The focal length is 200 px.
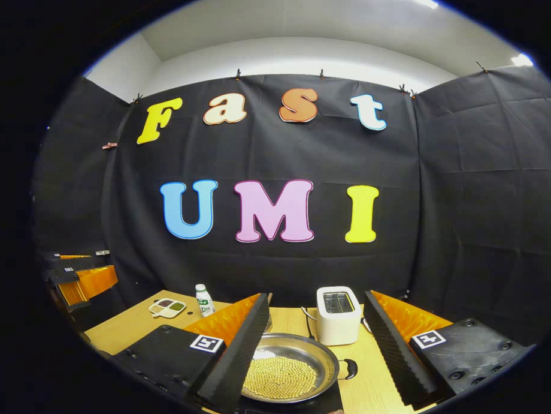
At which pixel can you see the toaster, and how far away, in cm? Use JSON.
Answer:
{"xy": [338, 315], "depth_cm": 43.9}

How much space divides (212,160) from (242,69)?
830 millimetres

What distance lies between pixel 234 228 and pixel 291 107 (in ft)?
2.632

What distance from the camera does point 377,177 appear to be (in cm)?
90.5

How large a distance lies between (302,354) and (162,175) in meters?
1.064

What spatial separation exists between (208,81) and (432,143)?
4.850 ft

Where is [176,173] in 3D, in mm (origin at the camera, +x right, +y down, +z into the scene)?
(-531, -198, 912)

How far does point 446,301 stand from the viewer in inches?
22.58

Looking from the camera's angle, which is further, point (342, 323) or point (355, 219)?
point (355, 219)

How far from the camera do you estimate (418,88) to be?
1.028m

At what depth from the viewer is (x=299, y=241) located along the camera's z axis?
912 mm

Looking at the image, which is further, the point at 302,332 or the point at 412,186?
the point at 412,186

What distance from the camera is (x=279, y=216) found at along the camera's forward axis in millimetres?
925

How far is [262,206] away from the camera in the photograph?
3.056 feet

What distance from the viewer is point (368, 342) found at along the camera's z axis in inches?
16.71

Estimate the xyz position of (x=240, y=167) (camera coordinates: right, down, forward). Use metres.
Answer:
(-0.181, -0.221, 0.946)

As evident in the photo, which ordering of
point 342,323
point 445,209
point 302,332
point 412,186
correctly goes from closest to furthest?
point 342,323 < point 302,332 < point 445,209 < point 412,186

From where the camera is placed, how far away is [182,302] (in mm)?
747

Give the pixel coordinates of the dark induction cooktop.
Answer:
(294, 409)
